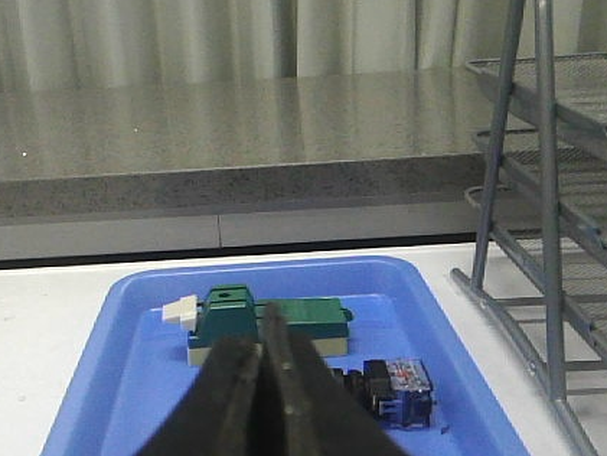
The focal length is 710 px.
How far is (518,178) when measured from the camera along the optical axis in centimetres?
51.3

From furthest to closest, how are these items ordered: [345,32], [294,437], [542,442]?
[345,32] > [542,442] > [294,437]

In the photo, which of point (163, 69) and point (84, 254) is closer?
point (84, 254)

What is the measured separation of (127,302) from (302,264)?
0.15m

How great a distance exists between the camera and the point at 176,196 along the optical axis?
706 millimetres

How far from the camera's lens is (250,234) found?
73.2cm

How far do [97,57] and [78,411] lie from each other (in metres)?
0.90

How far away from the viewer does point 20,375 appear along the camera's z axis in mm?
524

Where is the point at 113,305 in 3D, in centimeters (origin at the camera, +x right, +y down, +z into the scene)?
(-15.4, 6.3, 56.6)

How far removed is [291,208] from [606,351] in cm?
38.0

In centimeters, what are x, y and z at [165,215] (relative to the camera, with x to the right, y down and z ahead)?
(-14.1, -1.2, 71.4)

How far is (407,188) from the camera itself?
28.45 inches

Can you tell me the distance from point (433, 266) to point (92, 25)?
2.578 ft

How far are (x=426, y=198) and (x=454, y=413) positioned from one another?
1.051 ft

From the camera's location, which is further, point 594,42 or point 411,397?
point 594,42

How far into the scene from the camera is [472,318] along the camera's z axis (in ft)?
1.93

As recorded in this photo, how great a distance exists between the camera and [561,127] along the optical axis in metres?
0.43

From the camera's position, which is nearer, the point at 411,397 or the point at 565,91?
the point at 411,397

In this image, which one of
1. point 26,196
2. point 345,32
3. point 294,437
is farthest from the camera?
point 345,32

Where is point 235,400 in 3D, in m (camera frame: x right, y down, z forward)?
(-0.009, 0.023, 0.095)

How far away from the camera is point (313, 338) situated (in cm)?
52.5

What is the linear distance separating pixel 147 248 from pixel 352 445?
66.8 cm

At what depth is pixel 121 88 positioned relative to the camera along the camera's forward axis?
119.5 centimetres
